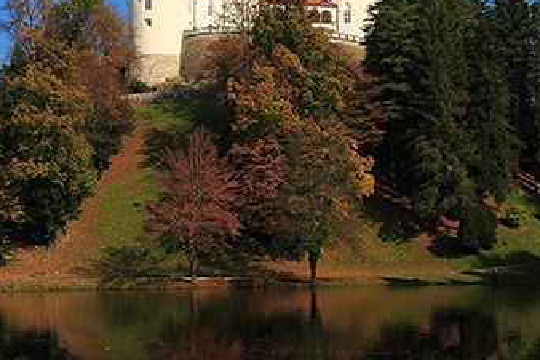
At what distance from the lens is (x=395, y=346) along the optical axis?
2381 centimetres

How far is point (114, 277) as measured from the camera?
53.0 meters

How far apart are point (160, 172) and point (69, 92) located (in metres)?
11.0

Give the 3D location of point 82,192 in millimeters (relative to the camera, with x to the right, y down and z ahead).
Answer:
(-13305, 997, 59862)

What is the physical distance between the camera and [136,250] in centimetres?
5636

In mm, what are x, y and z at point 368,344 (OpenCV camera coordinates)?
(2954, 4936, 24335)

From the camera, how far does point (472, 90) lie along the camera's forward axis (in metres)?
64.6

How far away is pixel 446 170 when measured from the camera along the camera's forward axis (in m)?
57.4

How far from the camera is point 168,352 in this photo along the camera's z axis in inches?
937

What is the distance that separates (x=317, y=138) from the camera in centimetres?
5249

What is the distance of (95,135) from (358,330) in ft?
135

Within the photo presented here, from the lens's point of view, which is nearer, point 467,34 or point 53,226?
point 53,226

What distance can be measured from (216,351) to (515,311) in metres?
14.7

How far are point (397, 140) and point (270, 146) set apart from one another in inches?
442

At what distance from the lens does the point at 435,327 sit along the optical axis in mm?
28174

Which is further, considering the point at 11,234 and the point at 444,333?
the point at 11,234

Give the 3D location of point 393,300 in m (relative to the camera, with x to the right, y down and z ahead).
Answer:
(6.11, 5.89, 40.06)

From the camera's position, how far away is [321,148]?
171 ft

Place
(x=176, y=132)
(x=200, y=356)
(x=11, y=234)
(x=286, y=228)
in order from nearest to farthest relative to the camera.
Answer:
(x=200, y=356) → (x=286, y=228) → (x=11, y=234) → (x=176, y=132)

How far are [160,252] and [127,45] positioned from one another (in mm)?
28859

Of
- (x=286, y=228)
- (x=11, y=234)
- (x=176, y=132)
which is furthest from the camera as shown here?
(x=176, y=132)

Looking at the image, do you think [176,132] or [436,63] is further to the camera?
[176,132]

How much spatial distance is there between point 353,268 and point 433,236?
8293 millimetres
